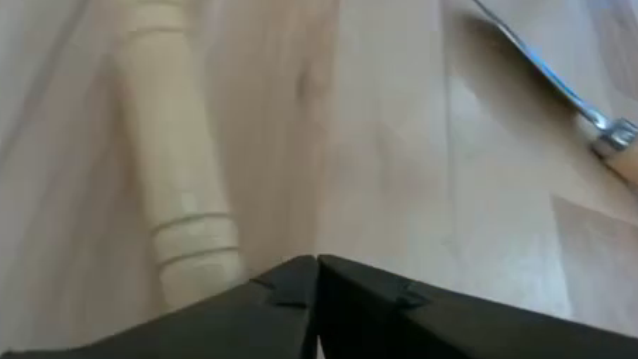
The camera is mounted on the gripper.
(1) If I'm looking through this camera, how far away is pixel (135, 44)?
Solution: 11.8 cm, roughly.
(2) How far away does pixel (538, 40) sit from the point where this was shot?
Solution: 21.7 cm from the camera.
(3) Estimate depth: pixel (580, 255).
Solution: About 16.1 cm from the camera.
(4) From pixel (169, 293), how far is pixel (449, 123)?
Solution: roughly 11.2 cm
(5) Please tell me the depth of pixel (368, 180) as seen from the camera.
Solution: I'd say 13.5 cm.
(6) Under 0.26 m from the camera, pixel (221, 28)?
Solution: Yep
